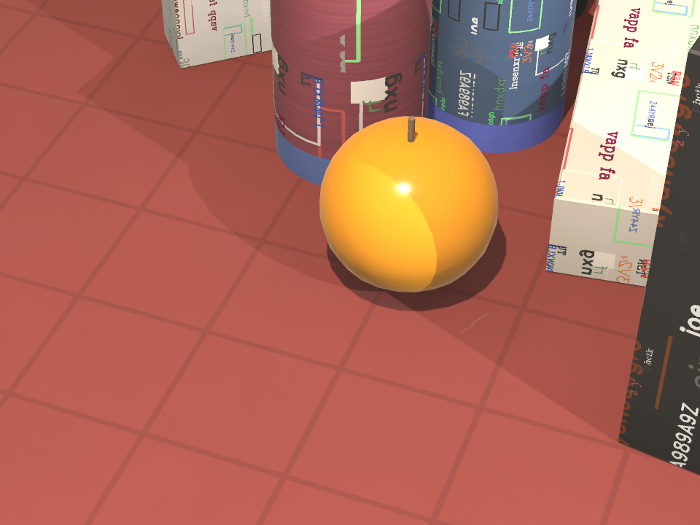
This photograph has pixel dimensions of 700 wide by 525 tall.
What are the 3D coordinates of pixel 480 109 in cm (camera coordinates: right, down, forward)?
(5.3, -6.3, 65.2)

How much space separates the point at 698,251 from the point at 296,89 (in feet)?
0.664

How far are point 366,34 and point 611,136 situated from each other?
0.337 ft

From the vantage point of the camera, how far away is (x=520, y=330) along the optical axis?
0.591m

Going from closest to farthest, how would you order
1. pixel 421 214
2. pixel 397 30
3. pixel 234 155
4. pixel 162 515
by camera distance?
1. pixel 162 515
2. pixel 421 214
3. pixel 397 30
4. pixel 234 155

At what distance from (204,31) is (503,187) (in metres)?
0.153

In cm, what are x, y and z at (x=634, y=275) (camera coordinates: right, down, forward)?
(10.8, 0.5, 60.5)

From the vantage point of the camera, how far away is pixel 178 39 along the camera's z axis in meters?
0.697

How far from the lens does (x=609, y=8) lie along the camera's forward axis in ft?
2.221

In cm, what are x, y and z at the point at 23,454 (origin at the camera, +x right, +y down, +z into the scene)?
(-11.2, 6.6, 54.8)

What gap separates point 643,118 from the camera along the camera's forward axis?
0.622 meters

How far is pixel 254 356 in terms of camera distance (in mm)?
582

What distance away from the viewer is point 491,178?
23.08 inches

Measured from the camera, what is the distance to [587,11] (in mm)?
742

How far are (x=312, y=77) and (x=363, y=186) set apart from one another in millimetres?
67

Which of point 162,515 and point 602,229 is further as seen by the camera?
point 602,229

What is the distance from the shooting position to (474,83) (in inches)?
25.36

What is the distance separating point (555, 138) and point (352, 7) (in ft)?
0.421

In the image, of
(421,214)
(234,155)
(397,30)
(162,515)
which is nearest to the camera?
(162,515)

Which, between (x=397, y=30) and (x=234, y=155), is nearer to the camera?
(x=397, y=30)

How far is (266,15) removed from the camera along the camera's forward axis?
0.705 m

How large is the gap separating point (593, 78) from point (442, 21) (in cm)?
6.5

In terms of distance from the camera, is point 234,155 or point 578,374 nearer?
point 578,374
